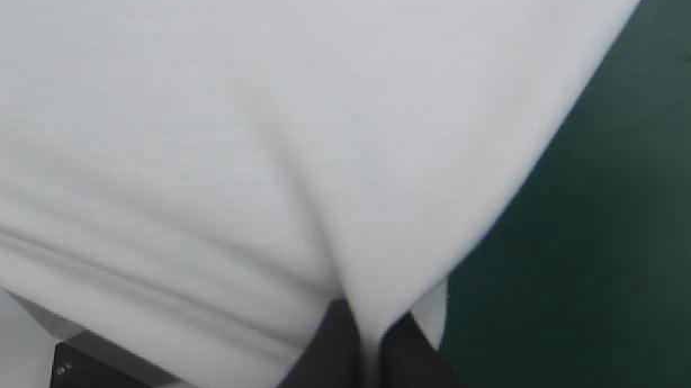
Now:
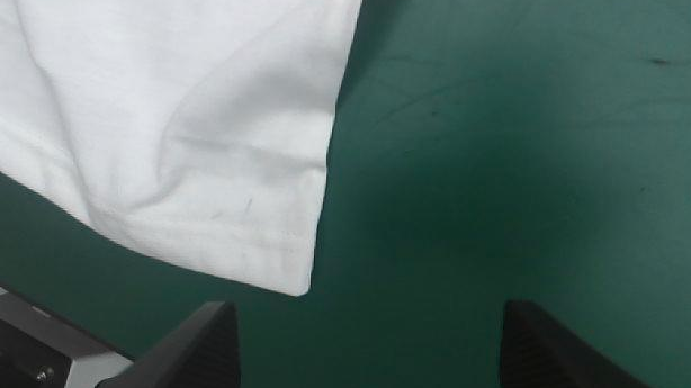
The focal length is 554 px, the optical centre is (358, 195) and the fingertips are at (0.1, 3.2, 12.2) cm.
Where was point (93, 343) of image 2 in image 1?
[171, 375]
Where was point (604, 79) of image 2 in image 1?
[644, 82]
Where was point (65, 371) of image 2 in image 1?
out of view
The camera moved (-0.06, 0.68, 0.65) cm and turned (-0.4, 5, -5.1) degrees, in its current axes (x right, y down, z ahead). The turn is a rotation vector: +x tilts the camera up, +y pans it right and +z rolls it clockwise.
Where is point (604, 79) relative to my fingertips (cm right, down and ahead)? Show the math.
Same point in image 1: (644, 82)
Lens distortion: small
Corrected for the turn = (644, 82) rotated by (0.4, -5, 5.1) degrees = (594, 105)
Parallax in y = 105 - 79 = 26 px
Pixels from centre = 105 - 195 = -90 px
Depth = (focal length * move down - pixels from centre * move ahead) / parallax = (554 * 0.68 - (-90) * 0.65) / 26 = (376.72 - (-58.5)) / 26 = 435.22 / 26 = 16.7 cm
Right of the camera = (x - centre x) * depth / focal length = (604 - 358) * 16.7 / 554 = 7.4 cm
Down from the camera = (y - centre y) * depth / focal length = (79 - 195) * 16.7 / 554 = -3.5 cm
From the fingertips = (right, down, depth) - fingertips = (7.4, -3.5, 16.7) - (0.1, 3.2, 12.2) = (7.3, -6.7, 4.5) cm
Between the fingers? no
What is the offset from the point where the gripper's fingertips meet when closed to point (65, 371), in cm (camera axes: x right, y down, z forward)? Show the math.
Same point in image 1: out of view, so can't triangulate
Estimated depth ~ 24.6 cm
Right of the camera ~ -12.8 cm
Down from the camera ~ 7.7 cm
From the fingertips = (right, down, depth) - fingertips = (-12.8, 7.7, 24.6) - (0.1, 3.2, 12.2) = (-12.9, 4.5, 12.4) cm
Between the fingers? no
